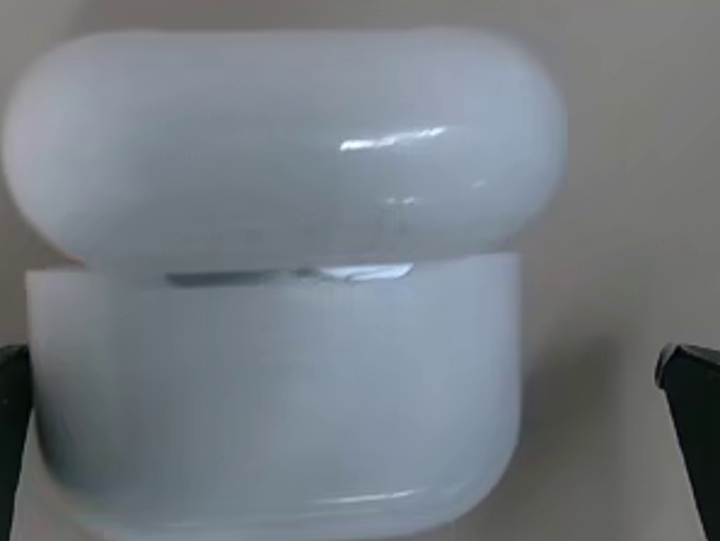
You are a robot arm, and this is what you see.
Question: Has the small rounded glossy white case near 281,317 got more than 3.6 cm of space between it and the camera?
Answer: yes

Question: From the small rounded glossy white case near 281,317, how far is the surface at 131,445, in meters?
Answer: It comes to 0.018 m.

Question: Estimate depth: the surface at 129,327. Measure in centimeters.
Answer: Close to 8.2 cm.

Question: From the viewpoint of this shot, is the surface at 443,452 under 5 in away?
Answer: yes

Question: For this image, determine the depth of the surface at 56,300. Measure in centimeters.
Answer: Around 8.0 cm.

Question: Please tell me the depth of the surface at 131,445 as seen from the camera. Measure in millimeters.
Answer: 83 mm or so.

